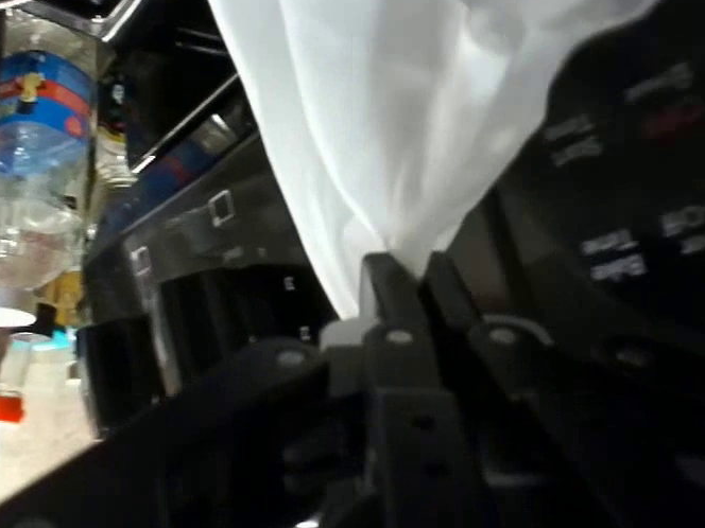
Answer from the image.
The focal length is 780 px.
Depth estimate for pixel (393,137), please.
Roughly 169 millimeters.
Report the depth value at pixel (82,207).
536 millimeters, roughly.
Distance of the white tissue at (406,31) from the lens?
172 millimeters, roughly.
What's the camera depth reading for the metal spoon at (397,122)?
I don't see any metal spoon in this image.
